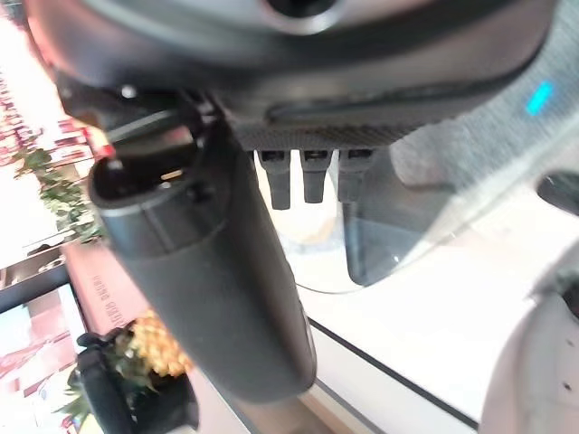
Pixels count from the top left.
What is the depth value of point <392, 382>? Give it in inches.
From where the picture was taken, point <392, 382> is about 37.8 inches away.
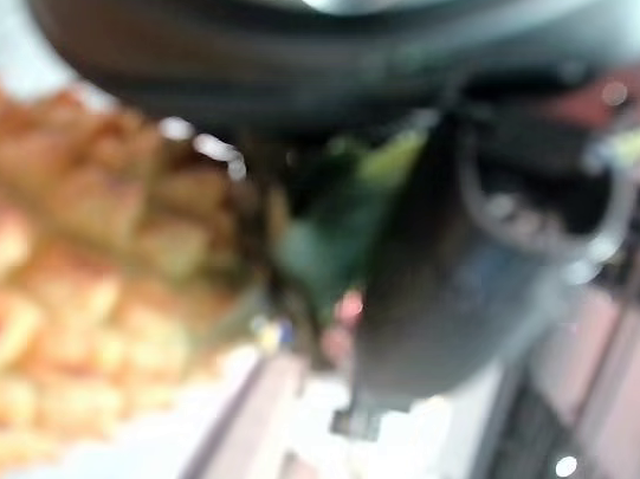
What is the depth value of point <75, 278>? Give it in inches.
From where the picture was taken, point <75, 278> is about 3.4 inches away.
